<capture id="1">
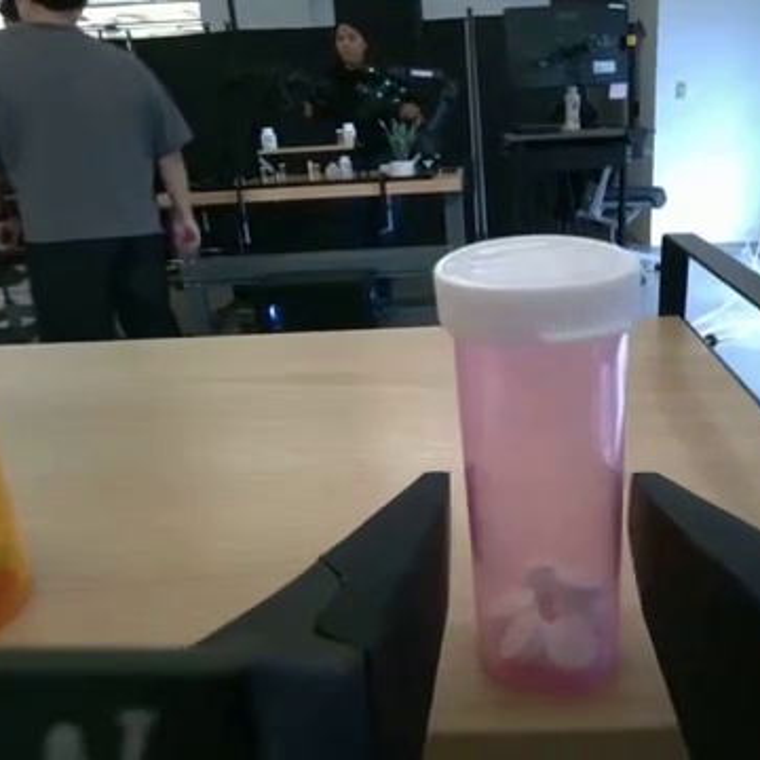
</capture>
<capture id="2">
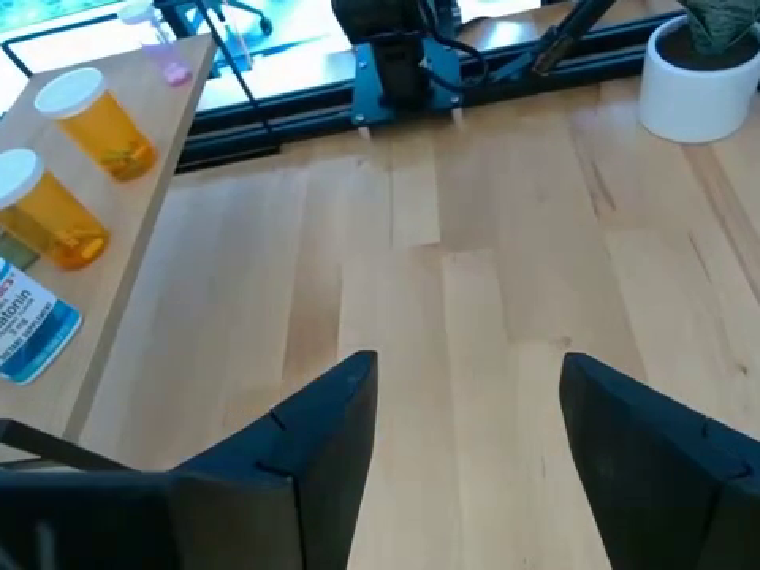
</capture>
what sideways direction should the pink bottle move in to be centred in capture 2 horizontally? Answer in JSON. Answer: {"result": "right"}
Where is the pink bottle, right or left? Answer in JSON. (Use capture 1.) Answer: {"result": "right"}
